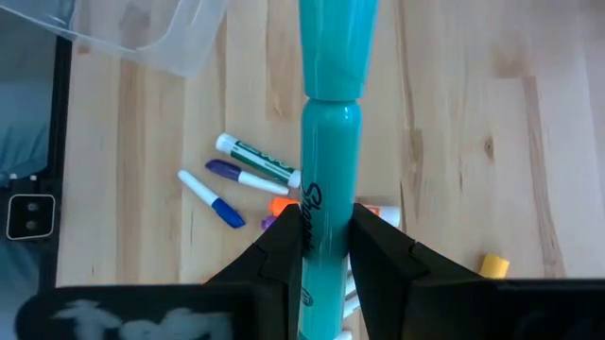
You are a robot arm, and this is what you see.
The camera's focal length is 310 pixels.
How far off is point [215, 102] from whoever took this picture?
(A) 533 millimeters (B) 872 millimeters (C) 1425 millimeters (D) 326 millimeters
(D) 326 millimeters
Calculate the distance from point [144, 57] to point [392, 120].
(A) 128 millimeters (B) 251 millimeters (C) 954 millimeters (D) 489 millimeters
(B) 251 millimeters
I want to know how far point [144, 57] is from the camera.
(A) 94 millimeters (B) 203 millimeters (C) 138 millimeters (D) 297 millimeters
(D) 297 millimeters
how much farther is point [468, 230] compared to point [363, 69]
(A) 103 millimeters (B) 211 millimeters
(B) 211 millimeters
